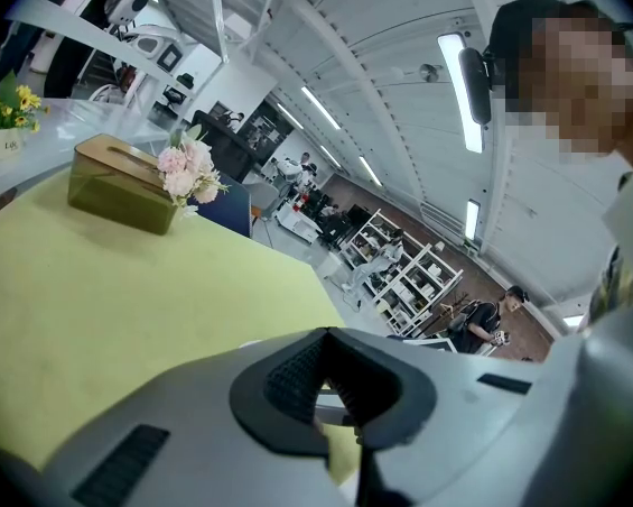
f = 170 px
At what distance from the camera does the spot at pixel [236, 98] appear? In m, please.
Approximately 3.43 metres.
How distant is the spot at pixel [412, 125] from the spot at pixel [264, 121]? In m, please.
It's about 4.07 metres.
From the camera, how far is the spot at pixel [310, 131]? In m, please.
Close to 4.38 metres.
